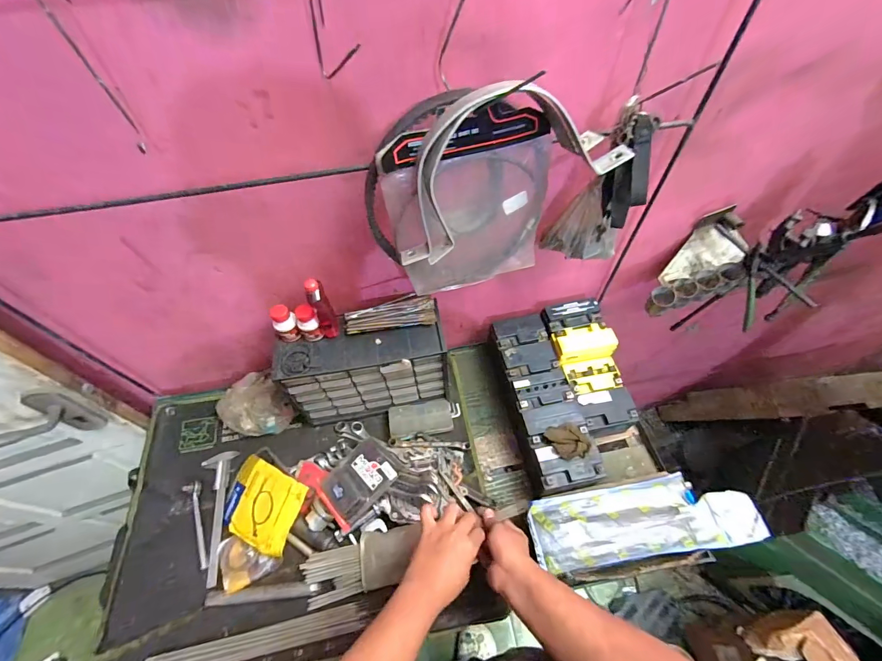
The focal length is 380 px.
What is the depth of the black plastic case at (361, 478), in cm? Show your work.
Edges: (392, 451), (331, 512)
Real size ≈ 15.9 cm
Apparent size = √((392 − 331)² + (512 − 451)²) = 86 px
Distance from the camera = focal length × real size ÷ apparent size = 380 × 15.9 ÷ 86 = 70.3 cm
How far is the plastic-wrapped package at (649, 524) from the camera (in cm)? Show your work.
Edges: (530, 538), (752, 500)
Real size ≈ 37.6 cm
Apparent size = √((752 − 530)² + (538 − 500)²) = 225 px
Distance from the camera = focal length × real size ÷ apparent size = 380 × 37.6 ÷ 225 = 63.5 cm
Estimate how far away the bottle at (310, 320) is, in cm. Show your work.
Edges: (301, 304), (313, 341)
Real size ≈ 6.8 cm
Apparent size = √((313 − 301)² + (341 − 304)²) = 39 px
Distance from the camera = focal length × real size ÷ apparent size = 380 × 6.8 ÷ 39 = 66.3 cm
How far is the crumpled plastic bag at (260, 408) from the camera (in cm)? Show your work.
Edges: (226, 426), (281, 387)
Real size ≈ 14.0 cm
Apparent size = √((281 − 226)² + (426 − 387)²) = 67 px
Distance from the camera = focal length × real size ÷ apparent size = 380 × 14.0 ÷ 67 = 79.4 cm
